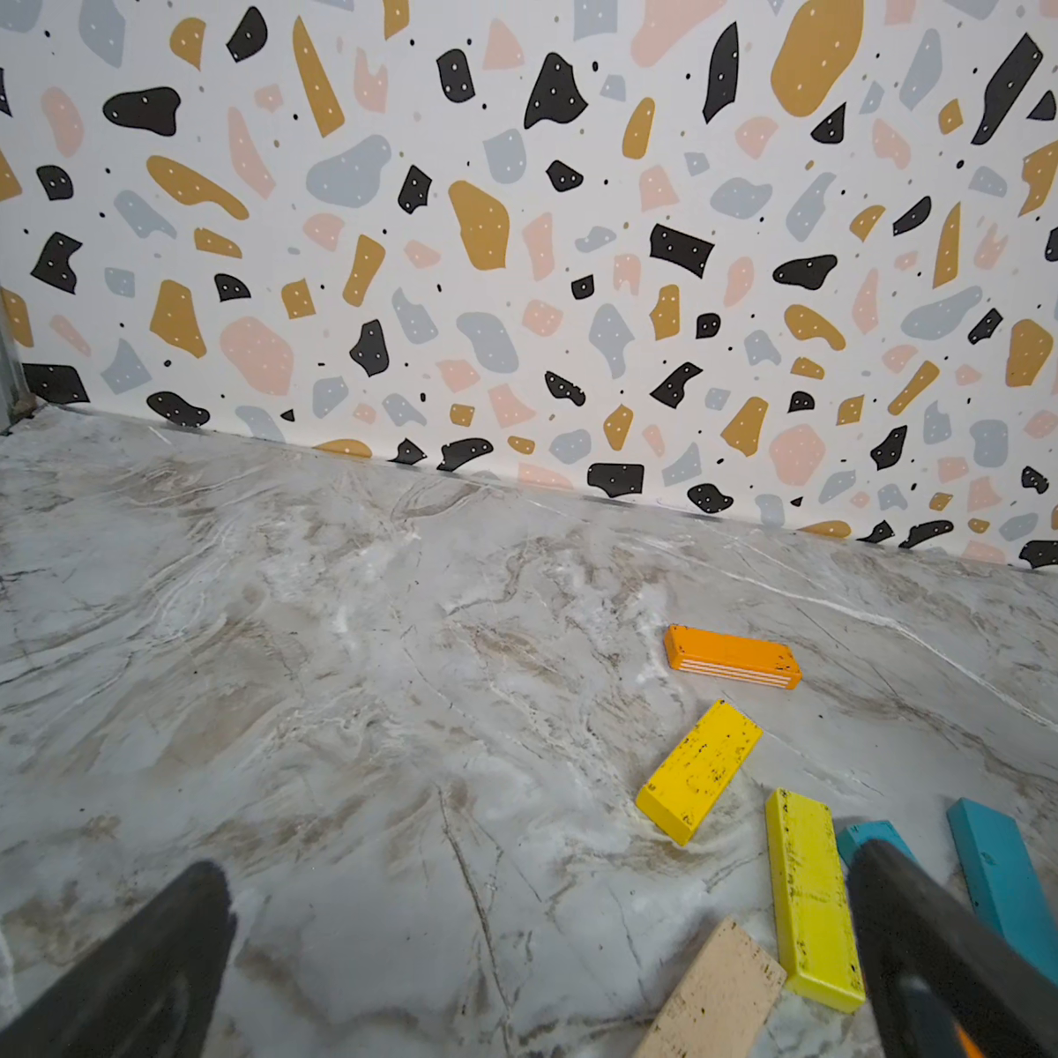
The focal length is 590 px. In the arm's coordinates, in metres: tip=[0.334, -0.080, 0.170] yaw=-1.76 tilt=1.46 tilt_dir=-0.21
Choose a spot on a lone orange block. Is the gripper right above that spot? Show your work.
Lone orange block: at (733, 655)
Where the gripper would land: below the image
Gap right in the image ~ 0.176 m
Gap up in the image ~ 0.237 m
Image right, in the arm's axes = (cos(yaw), sin(yaw)) = (cos(-1.76), sin(-1.76)) = (-0.188, -0.982)
Image up, in the arm's axes = (-sin(yaw), cos(yaw)) = (0.982, -0.188)
Move = gap right * image right + gap up * image up = 0.176 * (-0.188, -0.982) + 0.237 * (0.982, -0.188) = (0.200, -0.217) m
New position = tip + move = (0.334, -0.080) + (0.200, -0.217) = (0.534, -0.297) m
Distance to move = sqrt(0.200**2 + (-0.217)**2) = 0.295 m
Lined up (within 0.02 m)? 0.295 >= 0.02, so no
